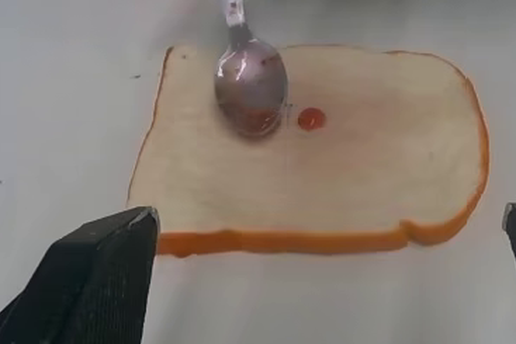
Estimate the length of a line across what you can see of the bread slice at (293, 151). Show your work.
Actual size: about 14.4 cm
Edges: (141, 151), (487, 151)
Apparent size = 487 - 141 = 346 px
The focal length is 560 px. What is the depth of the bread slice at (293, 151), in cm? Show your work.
Depth = focal length * actual size / apparent size = 560 * 14.4 / 346 = 23.3 cm
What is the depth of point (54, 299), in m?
0.067
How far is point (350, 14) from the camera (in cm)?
30.8
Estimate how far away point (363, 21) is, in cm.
30.2
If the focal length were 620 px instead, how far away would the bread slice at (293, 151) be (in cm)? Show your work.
Depth = focal length * actual size / apparent size = 620 * 14.4 / 346 = 25.8 cm
